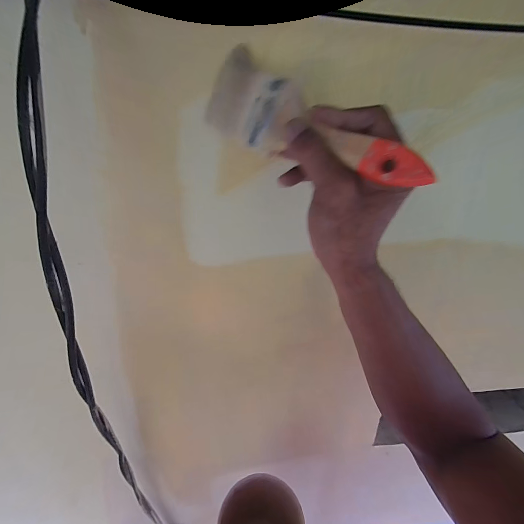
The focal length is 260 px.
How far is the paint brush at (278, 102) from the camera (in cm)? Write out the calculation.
Edge pixels: (227, 55), (433, 183)
Physical size across the line of sight ≈ 19.4 cm
Size in pixels = √((433 - 227)² + (183 - 55)²) = 243 px
Distance = focal length · physical size / size in pixels = 260 · 19.4 / 243 = 20.8 cm
